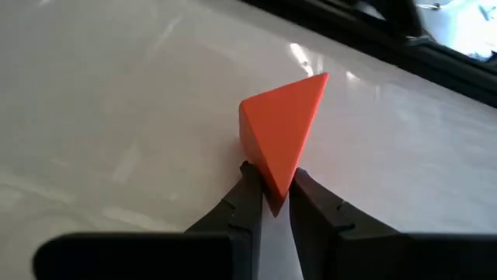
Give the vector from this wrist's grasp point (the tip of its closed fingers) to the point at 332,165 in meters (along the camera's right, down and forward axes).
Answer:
(0.031, -0.007, 0.016)

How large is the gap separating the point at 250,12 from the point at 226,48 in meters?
0.043

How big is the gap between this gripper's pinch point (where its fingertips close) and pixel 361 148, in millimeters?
59

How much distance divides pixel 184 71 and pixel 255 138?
0.215 feet

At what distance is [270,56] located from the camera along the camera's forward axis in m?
0.154

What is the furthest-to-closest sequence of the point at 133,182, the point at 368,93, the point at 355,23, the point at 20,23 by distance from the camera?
1. the point at 355,23
2. the point at 368,93
3. the point at 20,23
4. the point at 133,182

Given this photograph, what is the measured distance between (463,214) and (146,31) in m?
0.196

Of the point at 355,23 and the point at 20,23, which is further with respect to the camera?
the point at 355,23

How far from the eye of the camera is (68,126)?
0.337 feet

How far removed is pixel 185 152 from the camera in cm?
11.0

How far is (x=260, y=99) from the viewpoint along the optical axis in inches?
3.88

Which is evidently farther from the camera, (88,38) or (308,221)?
(88,38)

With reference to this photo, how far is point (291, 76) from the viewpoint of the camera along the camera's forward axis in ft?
0.492

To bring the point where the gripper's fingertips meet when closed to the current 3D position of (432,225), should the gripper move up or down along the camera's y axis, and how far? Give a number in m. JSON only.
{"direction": "down", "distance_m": 0.022}

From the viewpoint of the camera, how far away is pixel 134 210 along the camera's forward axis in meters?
0.093

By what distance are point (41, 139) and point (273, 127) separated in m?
0.090

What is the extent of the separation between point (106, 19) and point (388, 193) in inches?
6.85

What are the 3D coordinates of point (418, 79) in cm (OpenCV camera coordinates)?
(12.3, -4.4, 18.1)

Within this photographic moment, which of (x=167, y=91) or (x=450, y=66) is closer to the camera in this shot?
(x=167, y=91)

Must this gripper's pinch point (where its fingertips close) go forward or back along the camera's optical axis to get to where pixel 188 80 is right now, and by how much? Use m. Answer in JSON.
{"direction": "forward", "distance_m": 0.020}

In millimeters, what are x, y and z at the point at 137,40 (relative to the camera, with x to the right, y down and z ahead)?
(-59, -53, 134)

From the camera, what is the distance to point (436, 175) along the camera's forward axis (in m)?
0.139

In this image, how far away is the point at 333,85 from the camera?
0.509ft

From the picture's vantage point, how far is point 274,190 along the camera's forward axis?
8.6 cm

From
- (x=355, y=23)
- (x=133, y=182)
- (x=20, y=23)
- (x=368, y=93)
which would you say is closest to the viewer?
(x=133, y=182)

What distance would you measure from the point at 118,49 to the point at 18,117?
5.4 centimetres

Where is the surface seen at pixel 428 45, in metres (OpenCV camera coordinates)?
(0.140, -0.074, 0.194)
